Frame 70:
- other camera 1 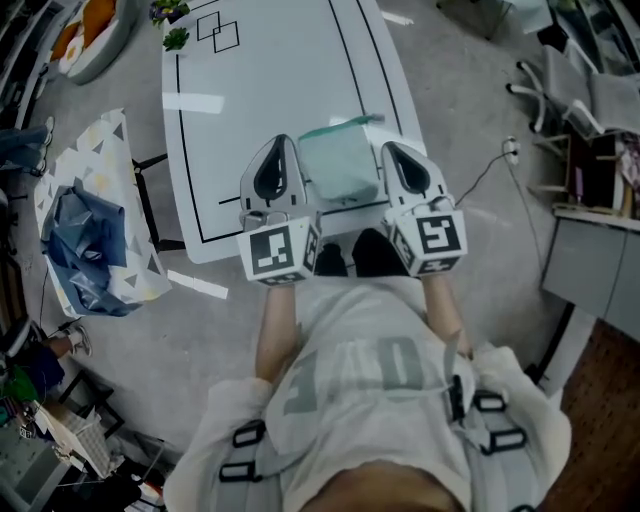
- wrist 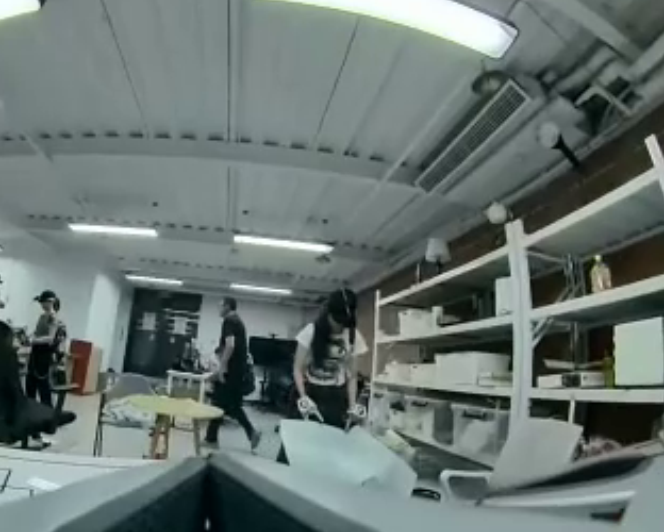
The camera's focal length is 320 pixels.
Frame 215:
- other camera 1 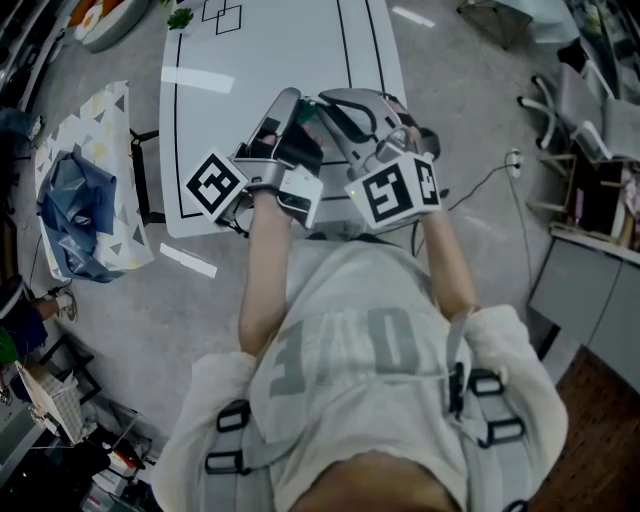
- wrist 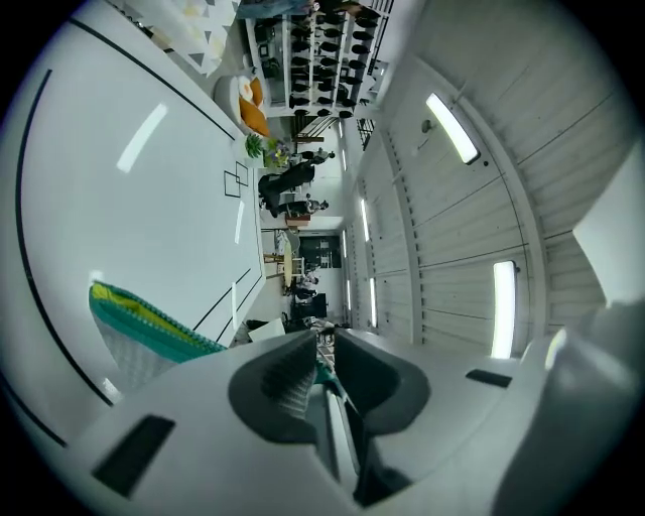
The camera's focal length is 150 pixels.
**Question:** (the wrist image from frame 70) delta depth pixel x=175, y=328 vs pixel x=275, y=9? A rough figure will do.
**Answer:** About 2.6 metres.

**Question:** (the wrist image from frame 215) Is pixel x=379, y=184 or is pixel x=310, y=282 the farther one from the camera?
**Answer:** Pixel x=310, y=282.

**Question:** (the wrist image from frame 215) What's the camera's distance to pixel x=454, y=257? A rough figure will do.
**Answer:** About 1.7 metres.

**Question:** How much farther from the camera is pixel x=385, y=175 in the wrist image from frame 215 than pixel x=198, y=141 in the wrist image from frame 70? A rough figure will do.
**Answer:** 0.8 metres.

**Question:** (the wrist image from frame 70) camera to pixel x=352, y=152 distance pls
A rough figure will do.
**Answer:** About 2.9 metres.

